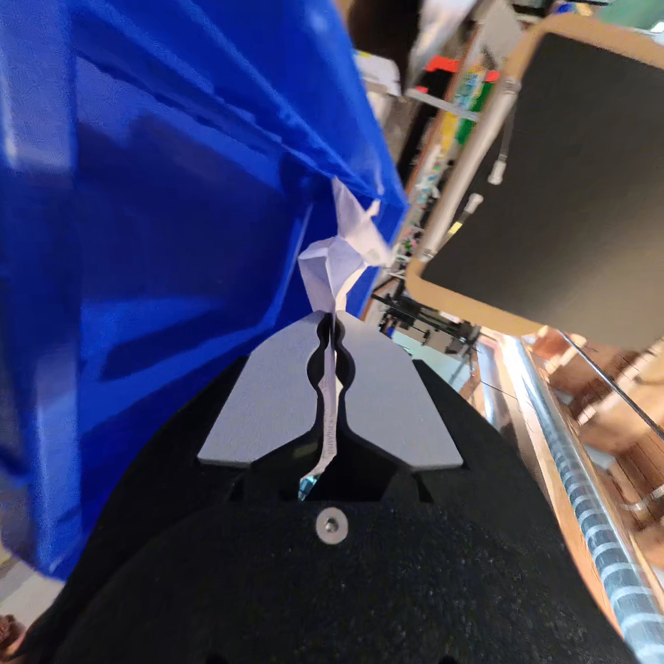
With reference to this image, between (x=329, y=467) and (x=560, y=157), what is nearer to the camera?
(x=329, y=467)

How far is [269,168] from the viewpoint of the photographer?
0.720 ft

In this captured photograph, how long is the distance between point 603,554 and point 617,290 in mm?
2229

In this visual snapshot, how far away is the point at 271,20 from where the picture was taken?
0.158 ft

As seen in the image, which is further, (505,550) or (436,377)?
(436,377)

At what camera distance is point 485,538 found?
4.9cm

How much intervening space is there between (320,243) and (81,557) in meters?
0.124

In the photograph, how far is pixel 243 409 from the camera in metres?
0.076

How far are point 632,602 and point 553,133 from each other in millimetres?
2322

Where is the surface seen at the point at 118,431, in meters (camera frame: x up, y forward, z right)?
(-0.065, 0.183, -0.140)

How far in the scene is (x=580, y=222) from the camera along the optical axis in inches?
14.29

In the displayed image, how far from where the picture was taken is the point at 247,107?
96 mm

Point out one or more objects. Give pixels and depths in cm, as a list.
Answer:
- blue plastic bin (162, 215): 15.4 cm
- torn white paper label (335, 258): 12.7 cm

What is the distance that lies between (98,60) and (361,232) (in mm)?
112

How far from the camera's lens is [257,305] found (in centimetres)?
30.5

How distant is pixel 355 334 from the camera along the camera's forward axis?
10.9cm

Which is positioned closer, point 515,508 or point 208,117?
point 515,508

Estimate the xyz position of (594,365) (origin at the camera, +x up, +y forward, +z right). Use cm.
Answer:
(-35.9, 296.5, 279.2)
